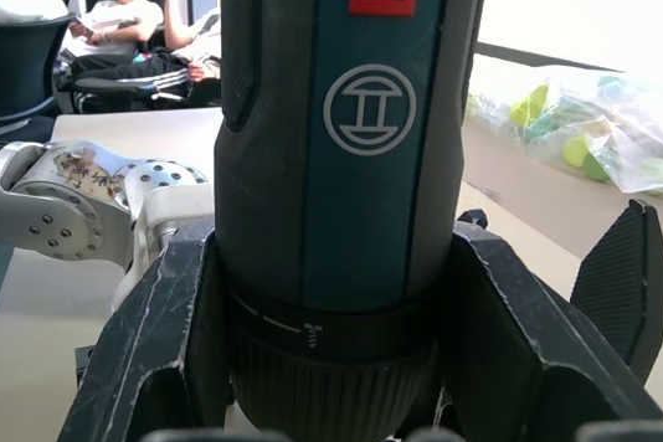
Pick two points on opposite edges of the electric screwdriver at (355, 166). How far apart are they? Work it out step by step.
Physical size ≈ 3.4 cm
Edges: (215, 162), (460, 169)
Size in pixels = √((460 - 215)² + (169 - 162)²) = 245 px
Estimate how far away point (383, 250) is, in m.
0.066
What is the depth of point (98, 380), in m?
0.057
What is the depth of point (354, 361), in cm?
7.2
